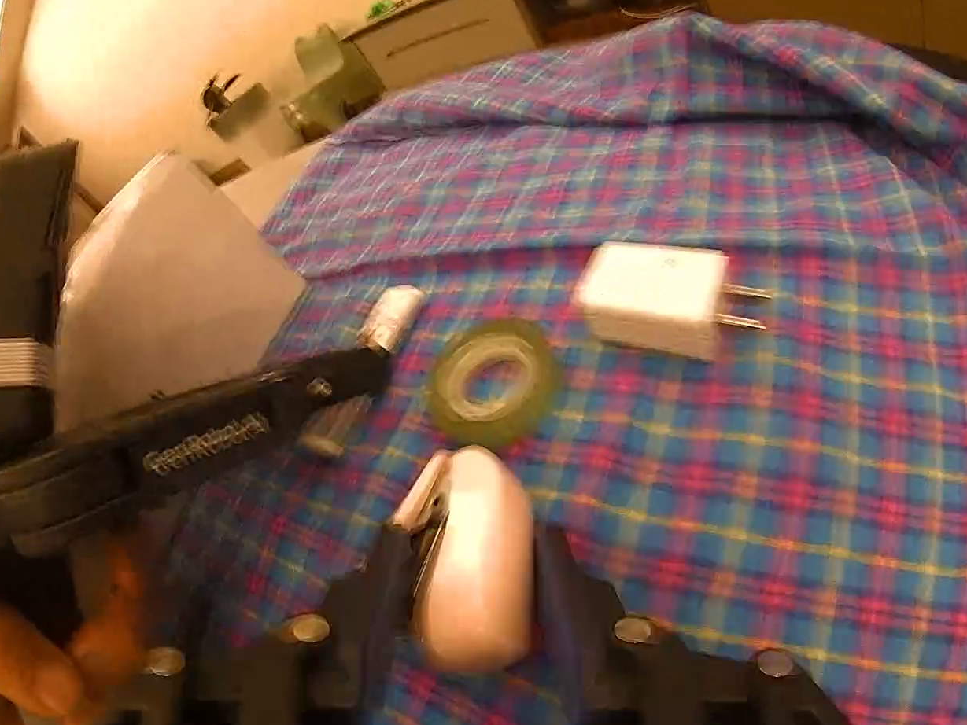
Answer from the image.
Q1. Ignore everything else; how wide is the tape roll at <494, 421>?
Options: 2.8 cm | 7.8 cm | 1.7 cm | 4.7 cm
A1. 4.7 cm

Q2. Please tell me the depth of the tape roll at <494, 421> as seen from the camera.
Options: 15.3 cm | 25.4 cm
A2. 15.3 cm

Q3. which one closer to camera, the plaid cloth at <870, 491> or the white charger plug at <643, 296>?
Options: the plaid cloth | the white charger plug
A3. the plaid cloth

